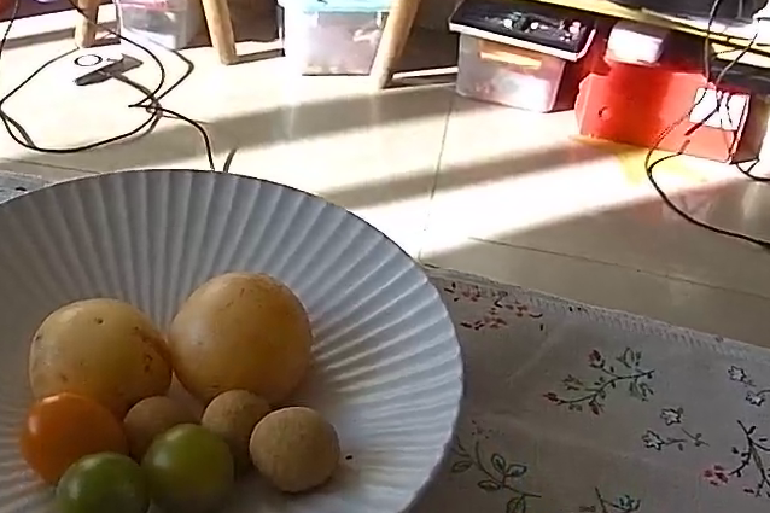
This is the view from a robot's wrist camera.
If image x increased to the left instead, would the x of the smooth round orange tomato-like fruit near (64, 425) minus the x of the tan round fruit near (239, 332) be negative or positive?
Positive
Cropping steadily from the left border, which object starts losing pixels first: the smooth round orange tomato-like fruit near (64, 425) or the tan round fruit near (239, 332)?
The smooth round orange tomato-like fruit
